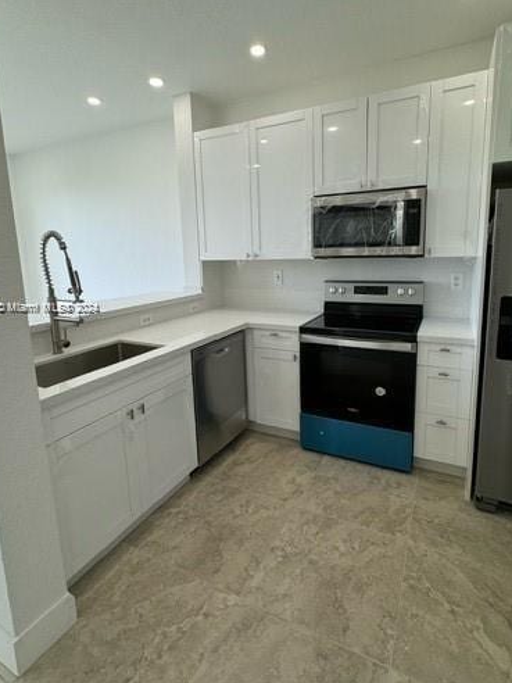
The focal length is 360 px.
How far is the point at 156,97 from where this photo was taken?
9.94 feet

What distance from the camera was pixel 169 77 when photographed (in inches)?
103

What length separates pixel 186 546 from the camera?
197 cm

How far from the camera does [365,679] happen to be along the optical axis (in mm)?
1357

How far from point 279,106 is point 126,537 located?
10.6ft

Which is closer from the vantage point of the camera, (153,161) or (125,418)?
(125,418)

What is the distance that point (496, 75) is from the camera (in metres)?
1.64

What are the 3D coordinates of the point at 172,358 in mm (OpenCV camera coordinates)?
(-477, 86, 2145)

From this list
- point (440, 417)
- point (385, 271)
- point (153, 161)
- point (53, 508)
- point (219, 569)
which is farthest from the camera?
point (153, 161)

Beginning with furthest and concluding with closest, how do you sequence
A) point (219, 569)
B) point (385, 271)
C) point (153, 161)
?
point (153, 161) → point (385, 271) → point (219, 569)

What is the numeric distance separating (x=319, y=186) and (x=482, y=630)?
8.15 ft

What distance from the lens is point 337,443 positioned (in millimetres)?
2601

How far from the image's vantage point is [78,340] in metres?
2.28

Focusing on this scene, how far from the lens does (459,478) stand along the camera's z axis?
93.0 inches

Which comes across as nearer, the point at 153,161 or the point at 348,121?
the point at 348,121

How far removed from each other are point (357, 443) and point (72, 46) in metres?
3.21

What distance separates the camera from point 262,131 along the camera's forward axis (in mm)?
2600

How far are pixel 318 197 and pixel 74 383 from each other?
1918 millimetres

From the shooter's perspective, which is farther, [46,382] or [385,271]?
[385,271]

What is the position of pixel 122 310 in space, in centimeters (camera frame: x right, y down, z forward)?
(-90, -23, 251)

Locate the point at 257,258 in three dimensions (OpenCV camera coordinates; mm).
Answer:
(18, -682, 2875)

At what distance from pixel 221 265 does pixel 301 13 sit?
201cm

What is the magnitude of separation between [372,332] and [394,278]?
68 centimetres
